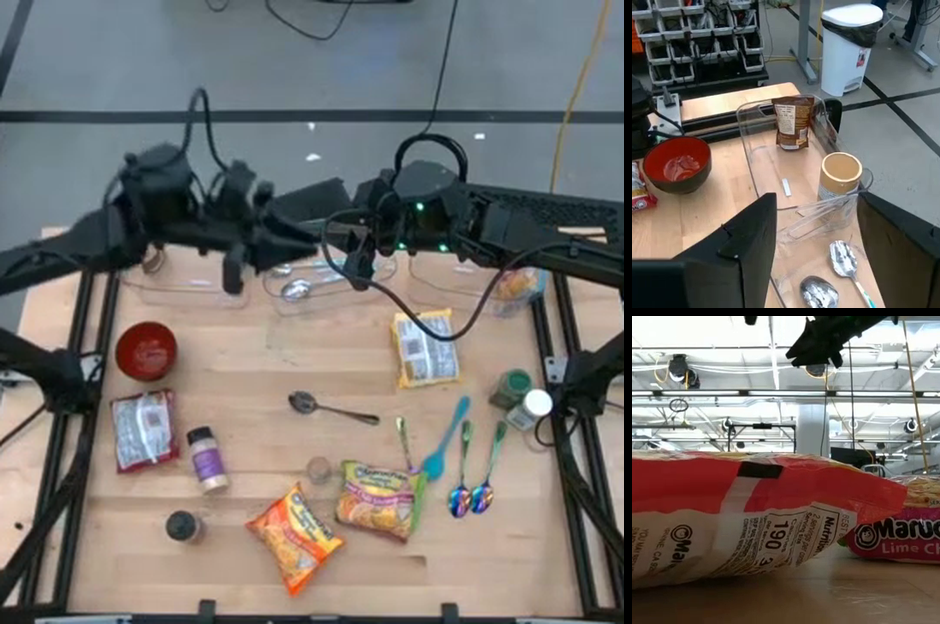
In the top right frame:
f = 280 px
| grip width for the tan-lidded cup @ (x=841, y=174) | 0.057 m. |
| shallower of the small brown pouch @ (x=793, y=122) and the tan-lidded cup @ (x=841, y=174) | The tan-lidded cup. |
